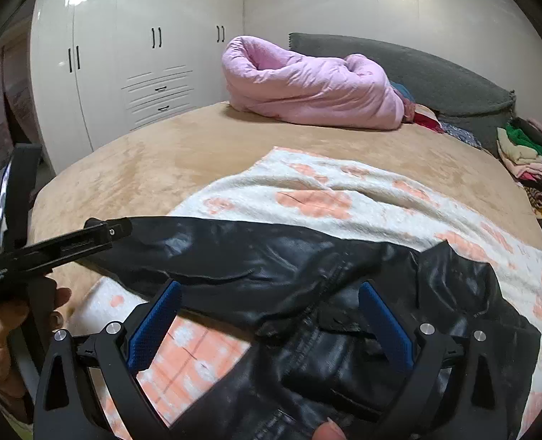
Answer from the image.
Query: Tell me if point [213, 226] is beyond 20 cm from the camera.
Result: Yes.
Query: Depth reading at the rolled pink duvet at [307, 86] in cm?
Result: 72.3
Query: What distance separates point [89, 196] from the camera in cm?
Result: 44.4
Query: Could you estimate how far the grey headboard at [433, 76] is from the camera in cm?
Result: 110.3
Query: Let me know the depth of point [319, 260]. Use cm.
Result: 26.9
